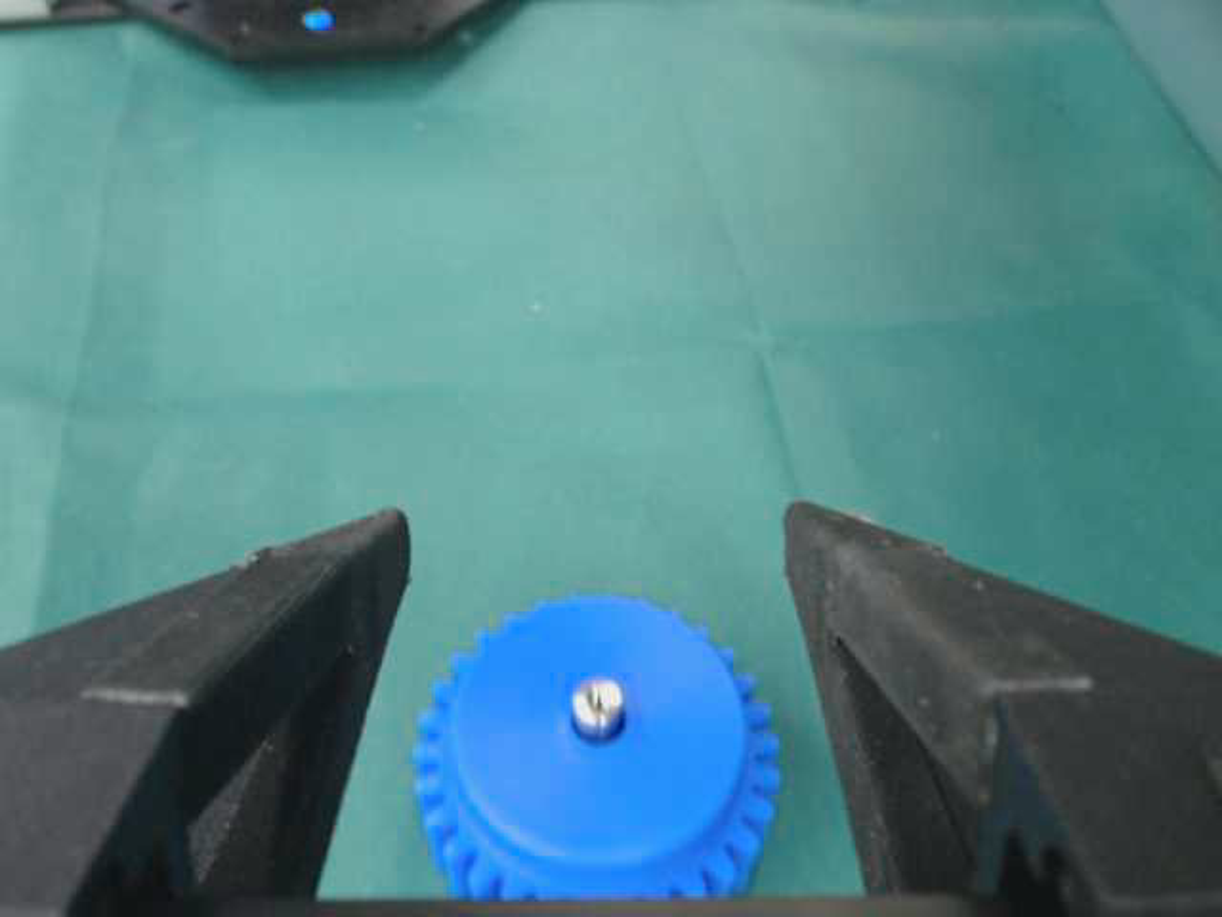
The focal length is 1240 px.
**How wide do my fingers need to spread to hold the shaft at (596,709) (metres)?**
Best guess: 0.012 metres.

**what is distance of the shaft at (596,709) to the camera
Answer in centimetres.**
It's roughly 28.9 centimetres from the lens.

